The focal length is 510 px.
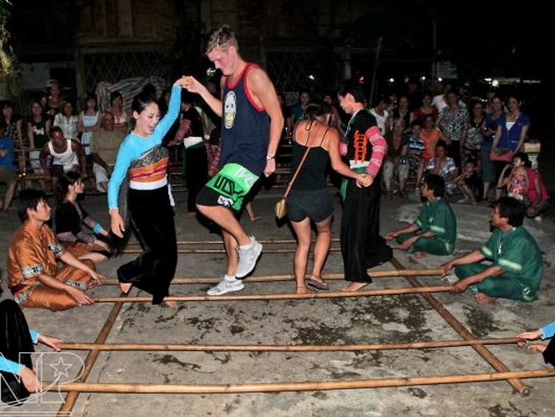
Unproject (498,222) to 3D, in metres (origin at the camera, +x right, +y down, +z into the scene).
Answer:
(2.04, 0.13, 4.75)

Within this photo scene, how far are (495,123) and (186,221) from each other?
5597 millimetres

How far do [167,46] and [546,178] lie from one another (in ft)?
33.8

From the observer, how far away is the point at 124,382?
144 inches

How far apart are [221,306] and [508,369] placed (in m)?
2.46

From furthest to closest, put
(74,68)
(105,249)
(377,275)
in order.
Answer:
(74,68), (105,249), (377,275)

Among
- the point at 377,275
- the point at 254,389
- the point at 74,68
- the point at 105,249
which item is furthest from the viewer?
the point at 74,68

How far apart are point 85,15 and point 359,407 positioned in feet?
44.8

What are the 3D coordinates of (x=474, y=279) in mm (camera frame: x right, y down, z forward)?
(1837, 662, 4797)

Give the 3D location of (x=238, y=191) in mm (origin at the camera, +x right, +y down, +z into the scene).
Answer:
(-338, -142, 4384)

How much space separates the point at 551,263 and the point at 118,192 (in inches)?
196

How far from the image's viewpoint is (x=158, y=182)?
446cm

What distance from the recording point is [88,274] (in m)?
5.07

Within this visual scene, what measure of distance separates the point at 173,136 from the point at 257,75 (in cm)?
445

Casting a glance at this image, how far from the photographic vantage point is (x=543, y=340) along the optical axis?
13.4ft

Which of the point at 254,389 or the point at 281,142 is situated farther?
the point at 281,142

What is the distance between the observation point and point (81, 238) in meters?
5.95

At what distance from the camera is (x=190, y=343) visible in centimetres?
413

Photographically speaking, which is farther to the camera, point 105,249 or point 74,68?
point 74,68

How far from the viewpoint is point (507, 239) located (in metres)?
4.77

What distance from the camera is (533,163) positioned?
837 cm

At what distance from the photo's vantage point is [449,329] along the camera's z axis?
4.43 metres

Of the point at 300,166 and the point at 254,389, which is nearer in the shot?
the point at 254,389
